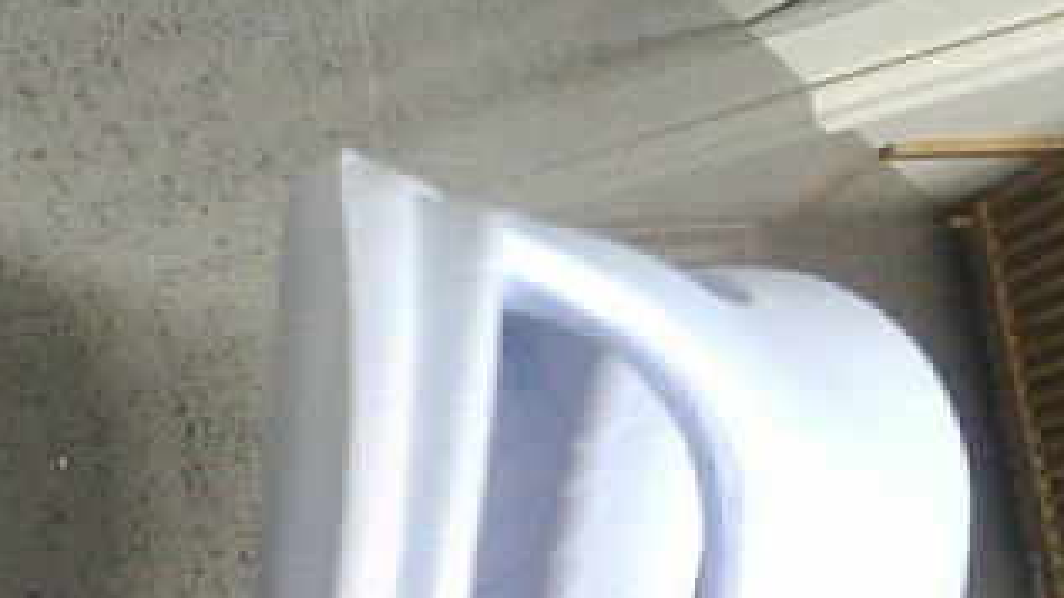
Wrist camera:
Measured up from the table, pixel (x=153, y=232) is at 0.000 m.
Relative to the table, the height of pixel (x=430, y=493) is 0.187 m.
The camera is 0.236 m above the table.
